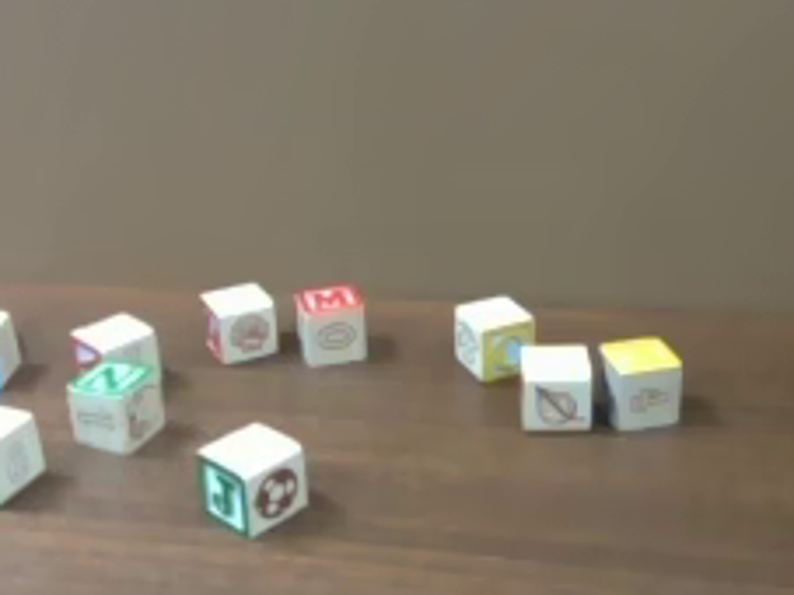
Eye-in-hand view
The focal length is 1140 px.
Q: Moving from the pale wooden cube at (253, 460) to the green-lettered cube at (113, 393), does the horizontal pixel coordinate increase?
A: No.
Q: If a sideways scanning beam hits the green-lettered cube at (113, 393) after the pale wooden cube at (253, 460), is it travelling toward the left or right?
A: Left.
